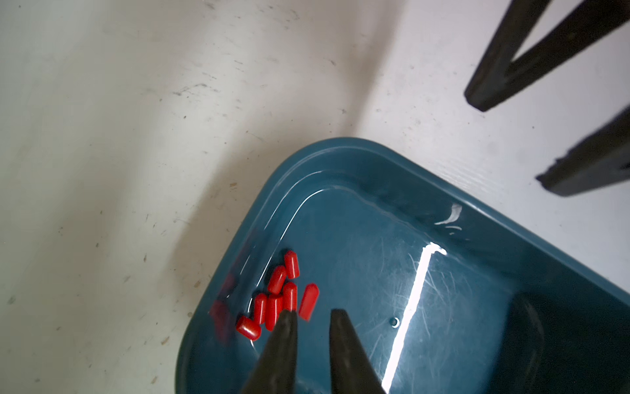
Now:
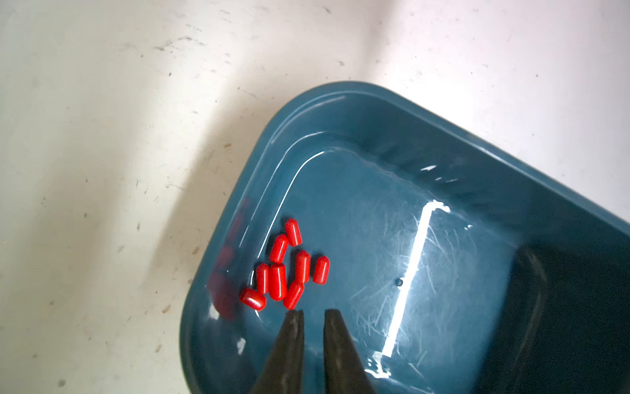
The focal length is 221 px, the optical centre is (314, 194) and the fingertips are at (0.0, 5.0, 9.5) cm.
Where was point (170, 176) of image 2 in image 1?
[177, 211]
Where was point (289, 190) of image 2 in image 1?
[290, 224]
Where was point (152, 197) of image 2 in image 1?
[160, 230]
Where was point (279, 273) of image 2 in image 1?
[275, 304]
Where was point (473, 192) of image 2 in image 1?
[470, 240]
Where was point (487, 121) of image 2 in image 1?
[483, 169]
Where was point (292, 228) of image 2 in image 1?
[291, 260]
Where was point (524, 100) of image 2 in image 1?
[521, 150]
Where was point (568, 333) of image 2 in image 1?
[565, 391]
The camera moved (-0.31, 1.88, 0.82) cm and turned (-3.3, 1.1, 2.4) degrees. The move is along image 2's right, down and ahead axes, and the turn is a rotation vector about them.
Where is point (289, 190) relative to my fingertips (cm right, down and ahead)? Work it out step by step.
Match in image 1: (290, 224)
Lens distortion: small, but non-square pixels can throw off triangulation
Estimated depth ≈ 16.1 cm
Right of the camera = (x − centre x) × depth / focal length = (289 − 314) × 16.1 / 221 = -1.8 cm
Down from the camera = (y − centre y) × depth / focal length = (190 − 194) × 16.1 / 221 = -0.3 cm
Offset = (right, down, depth) − fingertips = (-1.8, -0.3, 16.1) − (0.0, 5.0, 9.5) = (-1.8, -5.3, 6.6) cm
Is that point where the fingertips would close? no
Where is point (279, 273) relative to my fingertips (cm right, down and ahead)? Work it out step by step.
Match in image 1: (275, 304)
Lens distortion: small, but non-square pixels can throw off triangulation
Estimated depth ≈ 15.2 cm
Right of the camera ≈ -2.4 cm
Down from the camera ≈ 5.1 cm
Offset = (right, down, depth) − fingertips = (-2.4, 5.1, 15.2) − (0.0, 5.0, 9.5) = (-2.4, 0.1, 5.7) cm
Is that point where the fingertips would close? no
